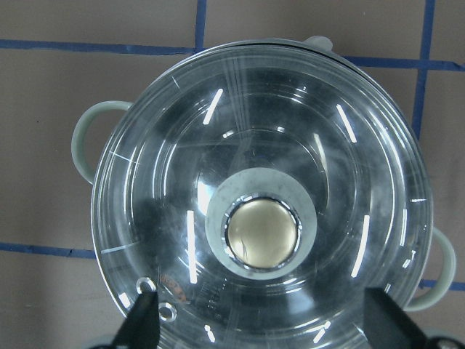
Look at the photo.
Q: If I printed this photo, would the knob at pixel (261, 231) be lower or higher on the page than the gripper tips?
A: higher
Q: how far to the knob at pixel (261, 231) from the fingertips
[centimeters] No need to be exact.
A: 4
